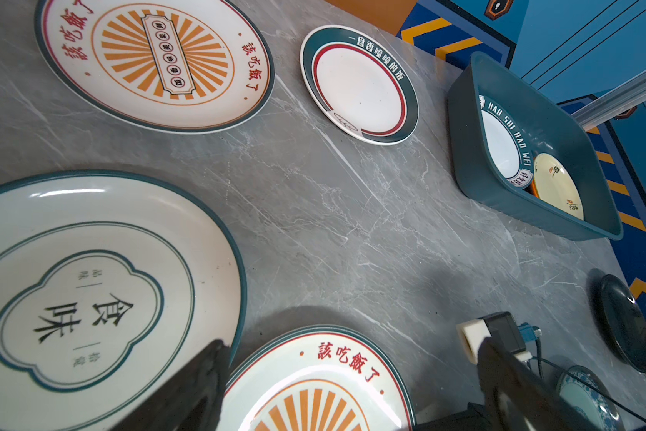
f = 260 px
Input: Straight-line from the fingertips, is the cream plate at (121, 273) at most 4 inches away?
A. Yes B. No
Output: B.
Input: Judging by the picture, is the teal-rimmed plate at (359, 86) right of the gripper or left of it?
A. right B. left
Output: A.
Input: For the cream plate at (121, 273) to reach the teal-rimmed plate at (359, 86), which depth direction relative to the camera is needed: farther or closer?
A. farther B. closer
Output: A.
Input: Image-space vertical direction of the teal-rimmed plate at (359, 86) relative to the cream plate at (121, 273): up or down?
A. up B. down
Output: A.
